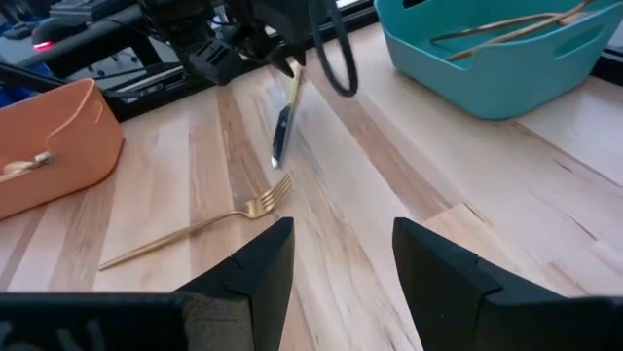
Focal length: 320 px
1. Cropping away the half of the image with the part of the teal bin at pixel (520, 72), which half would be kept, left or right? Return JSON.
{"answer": "left"}
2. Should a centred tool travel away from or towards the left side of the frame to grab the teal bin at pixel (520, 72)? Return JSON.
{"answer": "away from"}
